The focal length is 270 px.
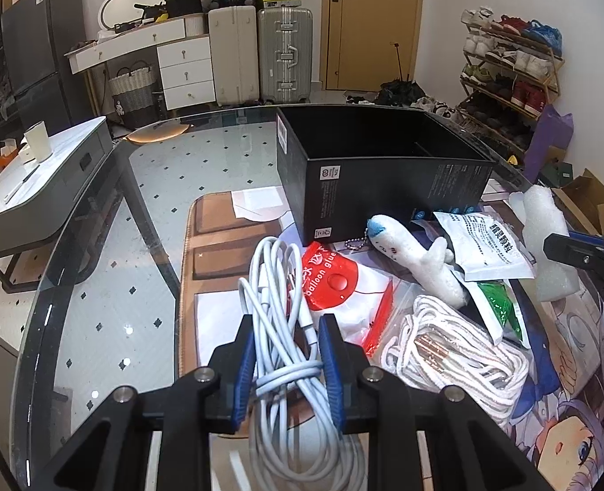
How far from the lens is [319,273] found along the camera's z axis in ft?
0.535

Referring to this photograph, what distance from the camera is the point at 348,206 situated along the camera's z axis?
0.191m

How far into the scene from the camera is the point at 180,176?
0.302 metres

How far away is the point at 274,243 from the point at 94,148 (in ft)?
3.279

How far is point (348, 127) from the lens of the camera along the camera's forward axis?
0.870 ft

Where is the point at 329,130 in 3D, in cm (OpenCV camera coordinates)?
(2.9, -11.9, 26.3)

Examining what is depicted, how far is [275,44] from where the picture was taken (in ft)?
4.444

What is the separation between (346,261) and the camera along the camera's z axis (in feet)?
0.559

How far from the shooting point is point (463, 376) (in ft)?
0.390

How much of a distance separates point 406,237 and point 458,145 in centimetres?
13.9

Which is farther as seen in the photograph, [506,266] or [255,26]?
[255,26]

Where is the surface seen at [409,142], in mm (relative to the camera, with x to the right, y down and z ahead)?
(129, -123, 292)

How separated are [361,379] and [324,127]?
24.5 cm

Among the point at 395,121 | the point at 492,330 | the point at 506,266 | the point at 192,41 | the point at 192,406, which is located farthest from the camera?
the point at 192,41

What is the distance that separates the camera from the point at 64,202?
563 millimetres

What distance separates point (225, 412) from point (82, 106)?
2.242m

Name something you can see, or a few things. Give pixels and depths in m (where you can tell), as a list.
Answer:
- desk [114, 267]: 0.206 m
- bundled white charging cable [287, 334]
- red balloon glue bag [336, 285]: 0.159 m
- white rope coil [456, 356]

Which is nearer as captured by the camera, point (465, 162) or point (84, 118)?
point (465, 162)
